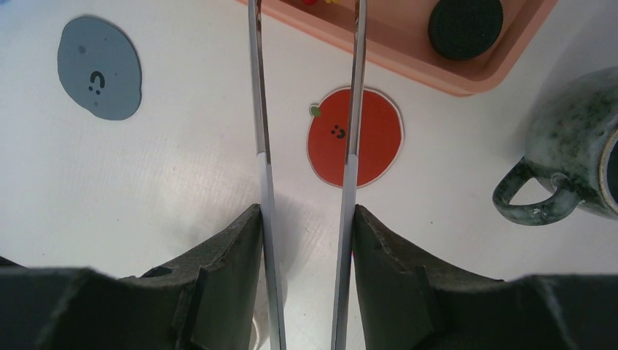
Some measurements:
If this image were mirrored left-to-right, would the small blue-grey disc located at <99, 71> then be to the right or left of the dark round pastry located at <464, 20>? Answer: Right.
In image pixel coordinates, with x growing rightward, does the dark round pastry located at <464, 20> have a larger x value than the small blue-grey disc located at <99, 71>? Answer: Yes.
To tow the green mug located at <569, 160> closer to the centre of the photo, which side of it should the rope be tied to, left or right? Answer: Left.
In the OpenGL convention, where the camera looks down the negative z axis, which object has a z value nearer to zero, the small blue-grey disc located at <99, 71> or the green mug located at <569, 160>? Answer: The green mug.
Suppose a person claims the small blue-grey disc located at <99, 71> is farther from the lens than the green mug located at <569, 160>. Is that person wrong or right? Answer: Right.
